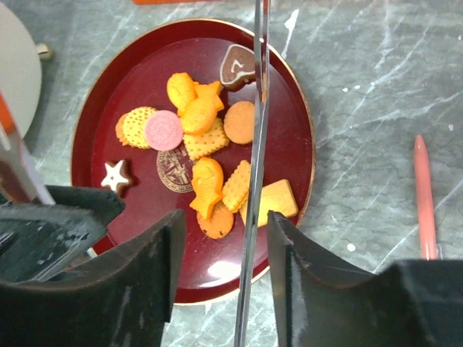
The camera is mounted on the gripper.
Q: From the tips of the fingers, how far is it to the cookies located at <215, 164>?
A: 185 millimetres
Q: Along the direction of approach, how far does the dark red plate located at <141, 212> lie ahead of the tips?
A: 133 millimetres
Q: Right or left: which way to slide the gripper toward the dark red plate located at <141, 212>?
A: left
